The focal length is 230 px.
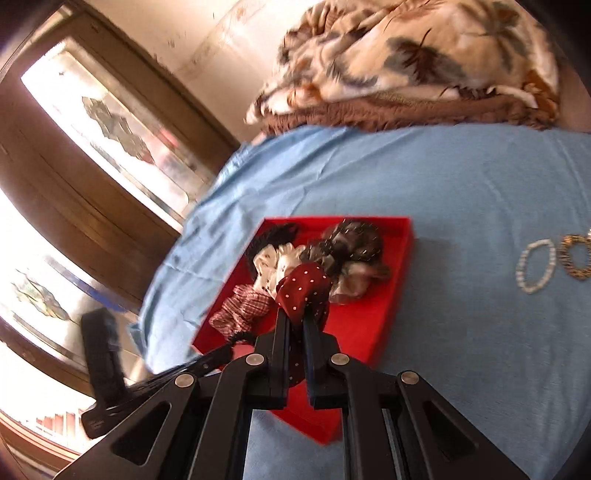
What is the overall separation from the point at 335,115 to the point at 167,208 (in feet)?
2.793

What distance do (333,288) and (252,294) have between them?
111mm

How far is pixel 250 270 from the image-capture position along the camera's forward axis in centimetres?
30.7

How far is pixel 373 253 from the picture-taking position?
0.221m

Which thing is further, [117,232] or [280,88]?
[117,232]

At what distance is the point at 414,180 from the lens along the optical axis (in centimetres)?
27.9

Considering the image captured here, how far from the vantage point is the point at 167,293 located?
0.507 meters

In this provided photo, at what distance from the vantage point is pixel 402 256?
7.71 inches

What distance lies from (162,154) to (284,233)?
94.1 centimetres

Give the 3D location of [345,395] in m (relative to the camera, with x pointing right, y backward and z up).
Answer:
(0.018, -0.063, -0.047)

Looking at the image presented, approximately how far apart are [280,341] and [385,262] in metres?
0.184

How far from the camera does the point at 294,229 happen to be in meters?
0.327

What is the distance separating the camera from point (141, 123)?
76.2 cm

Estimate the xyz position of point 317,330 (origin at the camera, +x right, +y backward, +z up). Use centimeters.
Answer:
(1.2, -9.8, -3.4)

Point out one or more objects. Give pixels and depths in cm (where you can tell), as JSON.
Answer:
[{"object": "gold bracelet", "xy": [576, 259]}, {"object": "dark red dotted scrunchie", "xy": [307, 288], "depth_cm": 11.7}, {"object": "white bead bracelet", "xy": [536, 266]}, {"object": "blue sheet", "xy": [443, 192], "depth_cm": 24.0}]

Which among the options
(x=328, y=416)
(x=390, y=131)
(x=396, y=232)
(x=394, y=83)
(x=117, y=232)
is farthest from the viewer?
(x=117, y=232)

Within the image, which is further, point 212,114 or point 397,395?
point 212,114

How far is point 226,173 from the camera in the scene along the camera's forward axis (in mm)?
691
